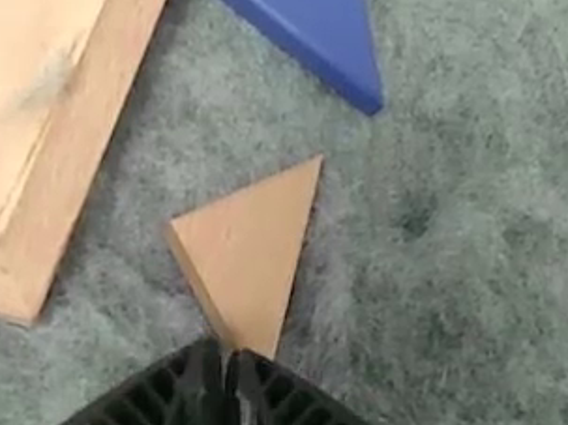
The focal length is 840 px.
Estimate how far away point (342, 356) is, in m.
0.163
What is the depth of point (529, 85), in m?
0.190
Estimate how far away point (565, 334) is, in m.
0.181
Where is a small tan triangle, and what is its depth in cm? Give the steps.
Location: (239, 246)
Opposite edges: (170, 226), (299, 257)
Size in pixels = sqrt((299 - 170)**2 + (257 - 226)**2) = 133 px
Real size ~ 2.5 cm
Distance = focal length * real size / size in pixels = 840 * 2.5 / 133 = 15.8 cm
